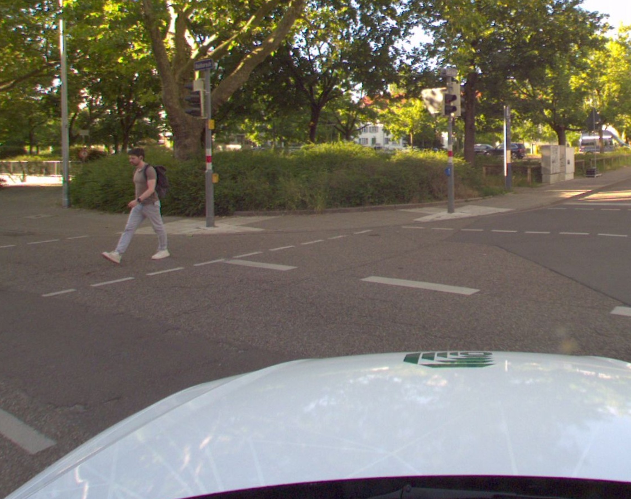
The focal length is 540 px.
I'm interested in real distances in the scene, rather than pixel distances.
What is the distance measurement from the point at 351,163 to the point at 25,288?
27.8 feet

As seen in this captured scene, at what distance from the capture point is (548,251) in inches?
296

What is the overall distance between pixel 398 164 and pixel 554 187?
6.54 metres

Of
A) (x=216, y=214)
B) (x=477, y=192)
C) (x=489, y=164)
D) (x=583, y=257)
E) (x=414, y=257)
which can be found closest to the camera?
(x=583, y=257)

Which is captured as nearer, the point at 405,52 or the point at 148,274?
the point at 148,274

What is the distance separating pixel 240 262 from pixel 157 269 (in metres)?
1.08

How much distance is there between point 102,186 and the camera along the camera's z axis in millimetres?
15832

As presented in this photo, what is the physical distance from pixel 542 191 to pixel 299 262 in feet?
38.3

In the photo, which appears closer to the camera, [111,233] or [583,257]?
[583,257]

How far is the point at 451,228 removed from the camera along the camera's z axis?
1063 cm

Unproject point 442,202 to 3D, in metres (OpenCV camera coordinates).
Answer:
(3.41, -1.16, 14.14)

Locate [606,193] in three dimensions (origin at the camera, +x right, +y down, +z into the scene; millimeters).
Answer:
(9403, -1602, 16012)

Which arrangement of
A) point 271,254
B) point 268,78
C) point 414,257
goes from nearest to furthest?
point 414,257
point 271,254
point 268,78

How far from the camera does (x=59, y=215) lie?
16.2 metres

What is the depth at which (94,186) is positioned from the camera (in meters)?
16.3

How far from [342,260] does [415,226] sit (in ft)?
12.0

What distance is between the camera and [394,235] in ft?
33.3

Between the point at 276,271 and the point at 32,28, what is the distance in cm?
2084

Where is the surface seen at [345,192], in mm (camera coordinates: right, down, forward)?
(816, -1380, 13744)

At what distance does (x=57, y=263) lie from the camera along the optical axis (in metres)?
9.15

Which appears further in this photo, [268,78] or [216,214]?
[268,78]

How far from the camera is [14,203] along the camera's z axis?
789 inches

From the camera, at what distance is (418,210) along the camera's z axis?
527 inches
